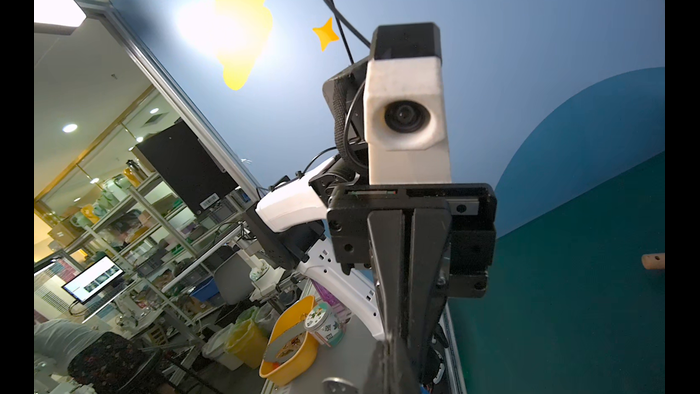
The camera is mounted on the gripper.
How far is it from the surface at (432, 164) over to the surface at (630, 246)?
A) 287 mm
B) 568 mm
B
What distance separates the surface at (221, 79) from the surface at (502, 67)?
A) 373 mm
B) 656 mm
B
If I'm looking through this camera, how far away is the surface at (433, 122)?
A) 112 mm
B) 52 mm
A
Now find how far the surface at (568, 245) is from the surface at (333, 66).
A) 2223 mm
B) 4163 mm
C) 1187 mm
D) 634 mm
D
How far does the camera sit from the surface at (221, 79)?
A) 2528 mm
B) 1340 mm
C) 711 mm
C
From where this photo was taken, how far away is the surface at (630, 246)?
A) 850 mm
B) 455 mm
B
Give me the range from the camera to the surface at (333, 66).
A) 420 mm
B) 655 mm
B
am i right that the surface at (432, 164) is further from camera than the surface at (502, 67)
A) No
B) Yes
A
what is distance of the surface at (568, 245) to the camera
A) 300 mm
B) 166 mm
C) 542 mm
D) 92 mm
C
